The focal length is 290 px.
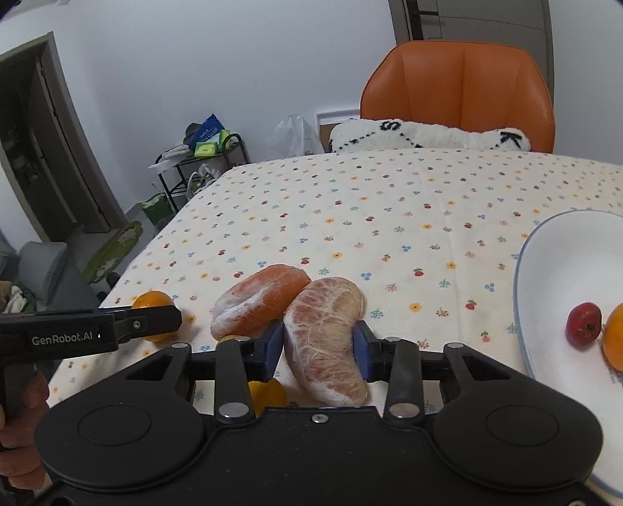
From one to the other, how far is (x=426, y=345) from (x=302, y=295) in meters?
0.078

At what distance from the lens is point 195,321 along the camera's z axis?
0.208 meters

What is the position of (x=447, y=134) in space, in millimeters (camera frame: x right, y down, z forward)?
(276, -267, 549)

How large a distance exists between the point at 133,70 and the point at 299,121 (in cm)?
140.5

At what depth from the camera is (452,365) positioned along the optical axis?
0.077 meters

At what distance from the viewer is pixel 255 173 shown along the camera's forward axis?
16.11 inches

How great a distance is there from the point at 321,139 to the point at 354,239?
144.6 centimetres

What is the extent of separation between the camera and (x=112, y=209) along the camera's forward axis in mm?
2130

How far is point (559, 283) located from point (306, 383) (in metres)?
0.169

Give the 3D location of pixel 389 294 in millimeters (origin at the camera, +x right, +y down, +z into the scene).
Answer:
(47, 24, 192)

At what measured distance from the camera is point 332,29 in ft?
3.833

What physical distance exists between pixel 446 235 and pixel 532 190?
0.140 m

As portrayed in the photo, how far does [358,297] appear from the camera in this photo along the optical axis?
17.6 centimetres

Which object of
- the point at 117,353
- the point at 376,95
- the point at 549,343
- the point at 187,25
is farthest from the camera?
the point at 187,25

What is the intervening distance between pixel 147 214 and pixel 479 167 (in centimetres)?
209.2

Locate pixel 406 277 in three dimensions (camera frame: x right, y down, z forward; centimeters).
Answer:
(6.1, 1.4, 20.0)

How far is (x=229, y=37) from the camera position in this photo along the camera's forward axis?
1266mm

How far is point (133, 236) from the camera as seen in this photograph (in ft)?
6.615

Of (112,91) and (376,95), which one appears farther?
(112,91)

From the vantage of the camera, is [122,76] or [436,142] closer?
[436,142]

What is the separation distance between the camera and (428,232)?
0.760 feet

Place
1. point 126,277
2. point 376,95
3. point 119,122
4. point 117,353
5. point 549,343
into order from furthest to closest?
point 119,122 > point 376,95 > point 126,277 > point 117,353 > point 549,343
